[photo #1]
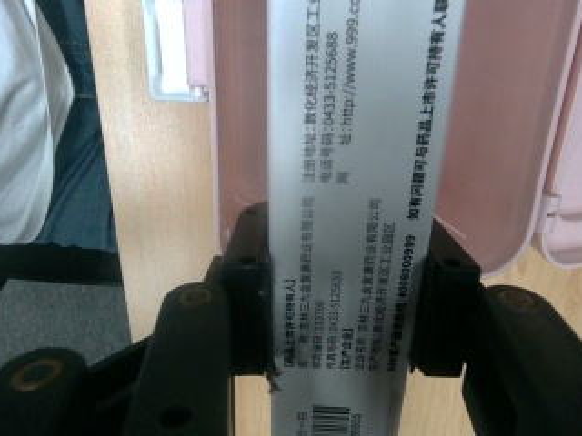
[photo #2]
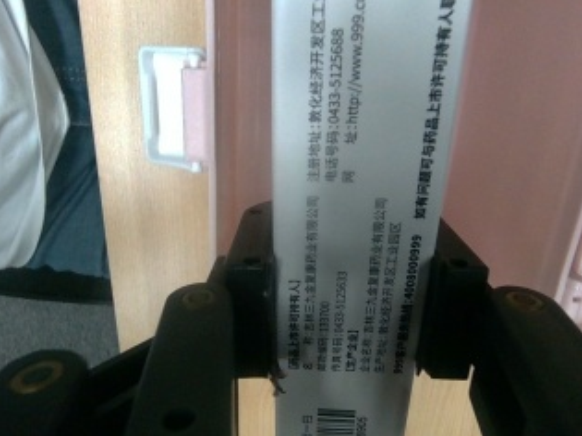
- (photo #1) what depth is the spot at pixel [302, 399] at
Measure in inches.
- approx. 3.4 in
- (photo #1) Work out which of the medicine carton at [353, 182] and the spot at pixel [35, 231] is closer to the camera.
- the medicine carton at [353, 182]
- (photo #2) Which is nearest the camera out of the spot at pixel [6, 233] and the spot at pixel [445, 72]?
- the spot at pixel [445, 72]
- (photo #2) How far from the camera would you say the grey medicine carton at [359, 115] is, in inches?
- approx. 2.5 in
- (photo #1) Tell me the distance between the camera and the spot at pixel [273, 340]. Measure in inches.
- approx. 3.2 in
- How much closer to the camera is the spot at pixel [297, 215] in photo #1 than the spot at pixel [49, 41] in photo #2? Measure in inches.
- 7.6 in
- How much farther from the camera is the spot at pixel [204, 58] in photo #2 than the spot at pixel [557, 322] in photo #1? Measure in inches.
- 3.0 in
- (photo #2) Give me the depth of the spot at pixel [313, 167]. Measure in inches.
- approx. 2.7 in
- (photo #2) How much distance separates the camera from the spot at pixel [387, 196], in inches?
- approx. 2.7 in
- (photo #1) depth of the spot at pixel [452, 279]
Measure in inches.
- approx. 2.9 in
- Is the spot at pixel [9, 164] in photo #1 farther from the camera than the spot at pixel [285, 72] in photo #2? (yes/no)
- yes
